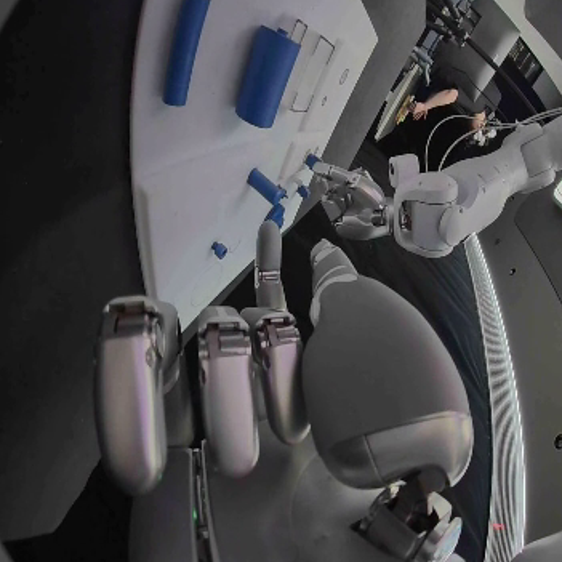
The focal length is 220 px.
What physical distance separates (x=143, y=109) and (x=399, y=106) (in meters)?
1.957

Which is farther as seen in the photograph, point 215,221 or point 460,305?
point 460,305

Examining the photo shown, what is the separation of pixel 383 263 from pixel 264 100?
1.440 metres

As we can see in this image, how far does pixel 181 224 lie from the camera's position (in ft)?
0.537

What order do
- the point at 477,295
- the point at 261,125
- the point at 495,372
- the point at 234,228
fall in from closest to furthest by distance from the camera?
the point at 261,125 < the point at 234,228 < the point at 495,372 < the point at 477,295

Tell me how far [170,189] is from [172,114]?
0.040m

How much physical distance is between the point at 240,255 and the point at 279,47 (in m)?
0.249

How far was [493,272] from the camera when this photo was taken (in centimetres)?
180.7

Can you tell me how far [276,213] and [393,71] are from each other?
53.1 centimetres

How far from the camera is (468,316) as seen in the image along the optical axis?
1564 mm

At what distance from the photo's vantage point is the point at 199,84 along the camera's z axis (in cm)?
11.5

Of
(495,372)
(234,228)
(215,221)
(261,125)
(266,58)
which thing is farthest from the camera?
(495,372)

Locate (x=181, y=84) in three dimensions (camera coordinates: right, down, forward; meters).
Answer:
(-0.057, -0.085, 0.094)

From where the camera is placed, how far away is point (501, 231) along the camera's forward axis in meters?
1.750

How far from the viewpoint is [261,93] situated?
0.134 m

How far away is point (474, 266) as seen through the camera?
2054 millimetres

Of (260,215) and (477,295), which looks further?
(477,295)

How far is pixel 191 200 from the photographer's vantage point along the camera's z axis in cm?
15.9

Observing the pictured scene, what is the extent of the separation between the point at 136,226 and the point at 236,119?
10.5 cm

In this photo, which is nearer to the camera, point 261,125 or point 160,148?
point 160,148

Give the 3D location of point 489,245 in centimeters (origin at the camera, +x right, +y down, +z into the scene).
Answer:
(273.1, -39.4, 198.2)

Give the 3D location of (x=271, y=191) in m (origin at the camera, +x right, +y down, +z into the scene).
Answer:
(-0.011, -0.072, 0.210)

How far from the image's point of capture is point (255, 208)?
0.278 m
